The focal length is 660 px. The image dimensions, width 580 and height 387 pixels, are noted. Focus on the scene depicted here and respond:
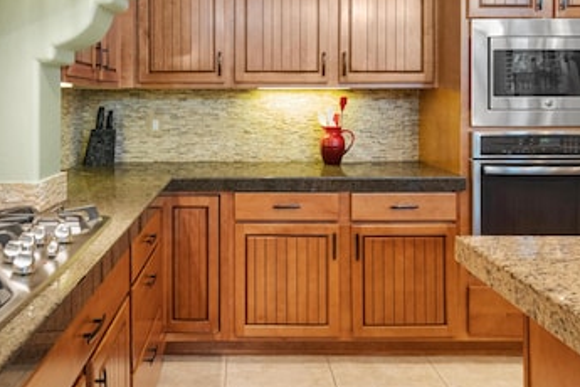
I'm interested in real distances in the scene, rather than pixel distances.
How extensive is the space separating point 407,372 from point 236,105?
67.5 inches

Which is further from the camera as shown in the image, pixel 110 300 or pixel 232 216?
pixel 232 216

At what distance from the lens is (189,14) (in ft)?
11.2

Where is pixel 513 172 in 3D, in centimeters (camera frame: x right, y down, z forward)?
(105, -10, 323)

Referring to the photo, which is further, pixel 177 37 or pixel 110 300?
pixel 177 37

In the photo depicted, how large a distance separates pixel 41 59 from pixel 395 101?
2282 millimetres

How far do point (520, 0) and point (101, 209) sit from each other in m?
2.23

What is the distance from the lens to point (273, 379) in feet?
10.1

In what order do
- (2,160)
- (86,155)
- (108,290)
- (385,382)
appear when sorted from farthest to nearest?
(86,155), (385,382), (2,160), (108,290)

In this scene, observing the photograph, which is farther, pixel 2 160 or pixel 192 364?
pixel 192 364

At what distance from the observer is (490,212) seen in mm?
3254

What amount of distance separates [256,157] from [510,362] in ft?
5.58

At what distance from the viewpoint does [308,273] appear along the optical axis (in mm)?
3271

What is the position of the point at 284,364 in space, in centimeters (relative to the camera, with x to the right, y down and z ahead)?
(-3, 82, 325)

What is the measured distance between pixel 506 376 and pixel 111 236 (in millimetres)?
2208

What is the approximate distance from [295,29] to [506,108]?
1123 mm

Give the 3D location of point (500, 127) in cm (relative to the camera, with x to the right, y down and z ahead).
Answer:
(99, -32, 321)

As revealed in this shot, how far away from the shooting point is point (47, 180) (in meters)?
2.23

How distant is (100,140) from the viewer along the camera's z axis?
3618mm

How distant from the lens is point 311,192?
127 inches

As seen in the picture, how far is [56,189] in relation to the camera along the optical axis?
2.33m

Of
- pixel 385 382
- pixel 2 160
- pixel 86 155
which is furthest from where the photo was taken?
pixel 86 155

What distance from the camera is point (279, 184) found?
10.5ft
